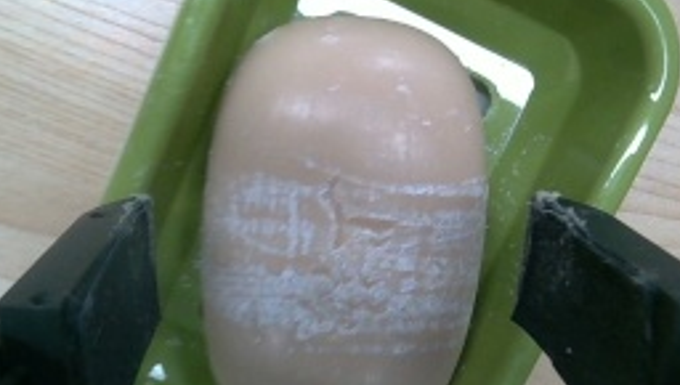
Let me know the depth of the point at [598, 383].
From the viewpoint of this photo, the point at [598, 383] is 8.0 cm away.

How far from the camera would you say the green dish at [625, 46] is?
In this image, the depth of the green dish at [625, 46] is roughly 11.8 cm.

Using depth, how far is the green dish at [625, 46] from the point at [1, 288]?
Going straight from the green dish at [625, 46] to the point at [1, 288] covers 14.8 cm.

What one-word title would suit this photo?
Soap

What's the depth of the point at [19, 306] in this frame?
In this image, the depth of the point at [19, 306] is roughly 6.0 cm.

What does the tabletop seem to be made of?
Light wood

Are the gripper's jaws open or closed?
Open

